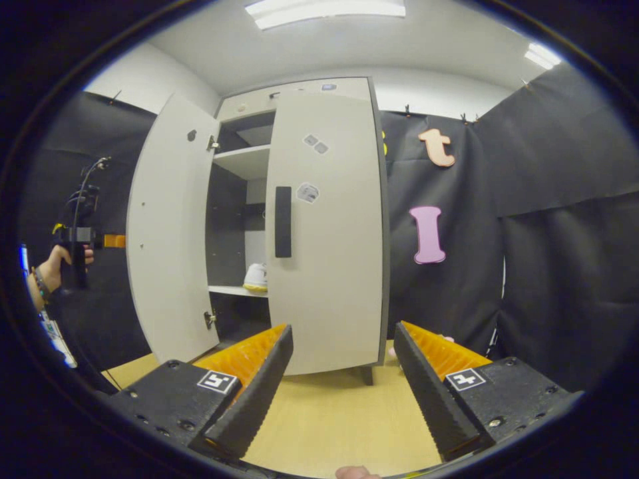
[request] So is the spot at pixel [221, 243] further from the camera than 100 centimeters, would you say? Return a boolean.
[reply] false
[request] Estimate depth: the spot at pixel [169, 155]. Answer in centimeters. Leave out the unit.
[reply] 37.8
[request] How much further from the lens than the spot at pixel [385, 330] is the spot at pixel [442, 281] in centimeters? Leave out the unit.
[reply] 43.8
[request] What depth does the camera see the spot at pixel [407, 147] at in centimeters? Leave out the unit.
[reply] 98.7
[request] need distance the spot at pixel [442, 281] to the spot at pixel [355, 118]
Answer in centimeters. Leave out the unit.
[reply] 90.7
